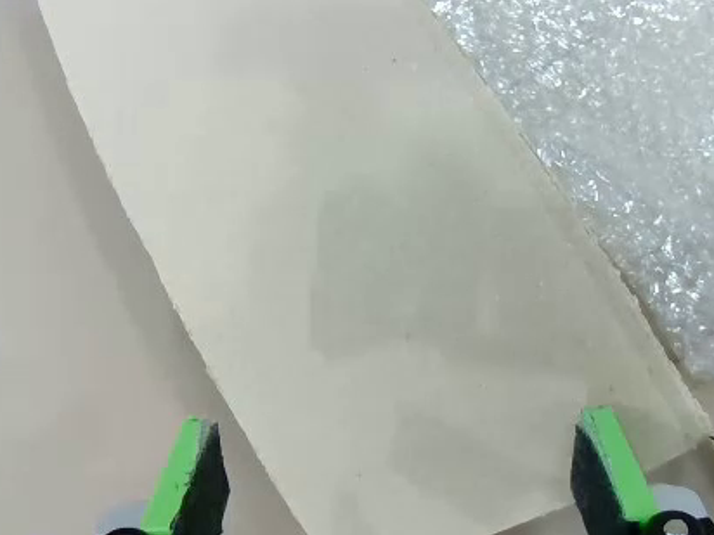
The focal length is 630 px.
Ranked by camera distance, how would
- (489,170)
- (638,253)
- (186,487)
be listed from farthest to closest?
(638,253) > (489,170) > (186,487)

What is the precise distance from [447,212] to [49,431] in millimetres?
206

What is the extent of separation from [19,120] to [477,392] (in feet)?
0.810

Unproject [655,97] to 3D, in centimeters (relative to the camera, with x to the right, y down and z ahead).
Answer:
(11.3, -6.4, 21.3)

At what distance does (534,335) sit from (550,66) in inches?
5.09

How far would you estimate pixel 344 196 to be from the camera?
0.504ft

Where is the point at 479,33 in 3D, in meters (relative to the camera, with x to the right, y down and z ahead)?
(0.047, -0.091, 0.229)

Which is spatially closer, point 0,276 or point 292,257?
point 292,257

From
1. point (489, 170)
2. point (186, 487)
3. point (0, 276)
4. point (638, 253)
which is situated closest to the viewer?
point (186, 487)

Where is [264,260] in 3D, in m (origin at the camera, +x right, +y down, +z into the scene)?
(-0.024, -0.002, 0.163)

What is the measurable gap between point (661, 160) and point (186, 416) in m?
0.204

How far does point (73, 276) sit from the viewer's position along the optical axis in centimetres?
25.1

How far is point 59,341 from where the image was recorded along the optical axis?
25.0cm

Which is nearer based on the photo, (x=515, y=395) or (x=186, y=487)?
(x=186, y=487)

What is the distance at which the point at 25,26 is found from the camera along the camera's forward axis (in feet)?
0.894

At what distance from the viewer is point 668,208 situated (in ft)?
0.676

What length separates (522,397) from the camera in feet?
0.458

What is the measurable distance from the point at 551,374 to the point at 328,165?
0.242ft

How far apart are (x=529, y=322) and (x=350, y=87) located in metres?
0.071

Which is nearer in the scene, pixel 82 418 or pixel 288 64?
pixel 288 64

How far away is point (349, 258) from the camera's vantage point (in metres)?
0.154

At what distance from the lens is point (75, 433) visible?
0.245m

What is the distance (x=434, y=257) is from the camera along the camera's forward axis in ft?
0.478
